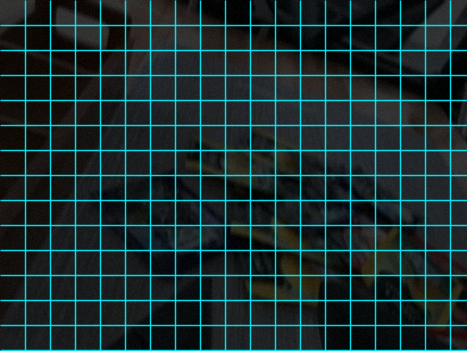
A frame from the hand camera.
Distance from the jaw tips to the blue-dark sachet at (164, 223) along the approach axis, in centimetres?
It's 15.2 centimetres.
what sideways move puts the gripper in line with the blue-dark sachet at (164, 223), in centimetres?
5.5 centimetres to the left.
